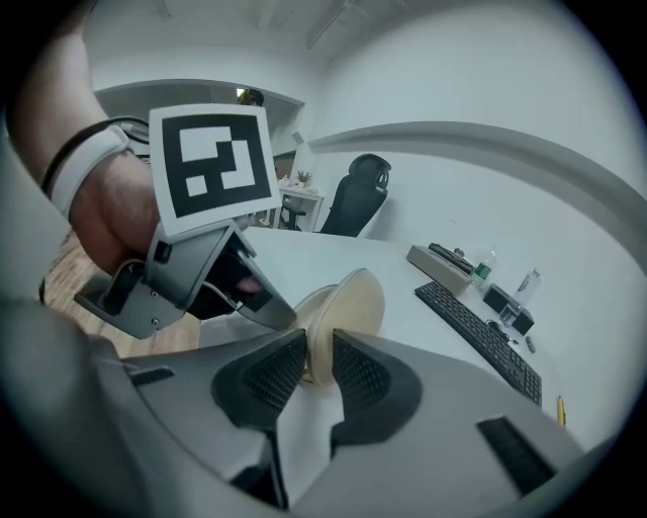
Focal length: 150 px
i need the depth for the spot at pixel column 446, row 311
approx. 0.283 metres
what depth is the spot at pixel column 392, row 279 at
approx. 0.390 metres
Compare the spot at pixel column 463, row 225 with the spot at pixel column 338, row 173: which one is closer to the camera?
the spot at pixel column 463, row 225
